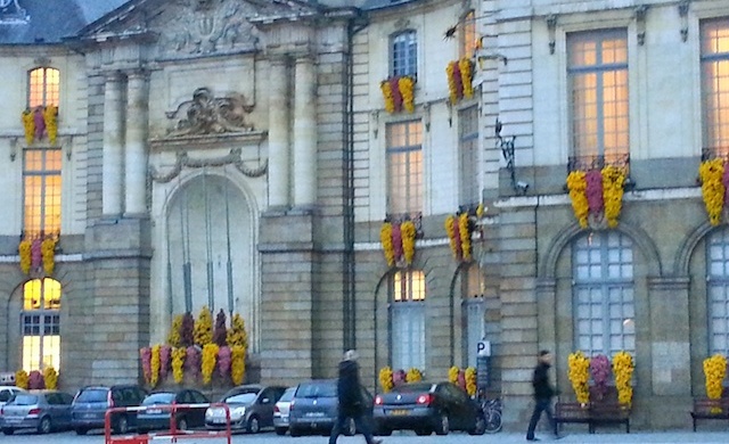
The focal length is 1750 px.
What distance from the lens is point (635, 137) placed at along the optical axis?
38.1m

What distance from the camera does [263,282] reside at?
51.0 meters

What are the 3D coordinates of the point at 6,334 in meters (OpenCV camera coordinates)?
(-11.40, 3.57, 55.72)

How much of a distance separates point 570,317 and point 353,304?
13.4 metres

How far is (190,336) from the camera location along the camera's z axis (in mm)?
53219

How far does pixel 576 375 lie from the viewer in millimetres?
38000

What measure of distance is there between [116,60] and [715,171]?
2288 cm

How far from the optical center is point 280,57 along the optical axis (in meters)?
51.4

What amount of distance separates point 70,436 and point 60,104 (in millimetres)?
14679

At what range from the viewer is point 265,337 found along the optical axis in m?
51.0

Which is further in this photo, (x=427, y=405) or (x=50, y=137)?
(x=50, y=137)

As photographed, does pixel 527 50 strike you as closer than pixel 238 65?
Yes

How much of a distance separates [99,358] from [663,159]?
22044 mm

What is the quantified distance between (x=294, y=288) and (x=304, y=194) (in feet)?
9.16

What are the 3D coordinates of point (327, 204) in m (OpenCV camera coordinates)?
(-1.08, -0.52, 51.16)

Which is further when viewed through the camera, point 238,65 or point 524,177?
point 238,65

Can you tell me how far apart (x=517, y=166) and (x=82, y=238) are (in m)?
20.5

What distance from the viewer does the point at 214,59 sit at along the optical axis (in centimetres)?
5300

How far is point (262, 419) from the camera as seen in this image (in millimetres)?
43844

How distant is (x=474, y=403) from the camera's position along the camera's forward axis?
4003 cm

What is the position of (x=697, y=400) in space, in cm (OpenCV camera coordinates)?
(704, 377, 3703)
